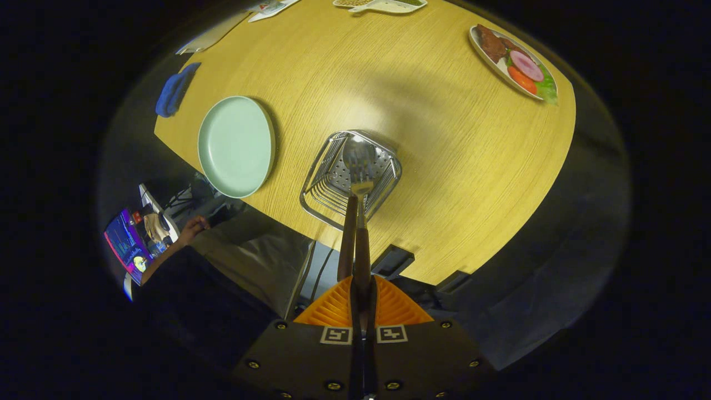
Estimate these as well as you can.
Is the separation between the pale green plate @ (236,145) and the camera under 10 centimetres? no
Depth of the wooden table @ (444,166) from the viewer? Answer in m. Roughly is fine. 0.23 metres
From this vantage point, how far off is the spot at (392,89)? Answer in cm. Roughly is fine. 19 centimetres
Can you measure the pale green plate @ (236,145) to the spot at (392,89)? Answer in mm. 284 millimetres
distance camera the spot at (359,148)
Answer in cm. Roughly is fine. 23 centimetres
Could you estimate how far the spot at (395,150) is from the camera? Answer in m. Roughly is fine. 0.24 metres
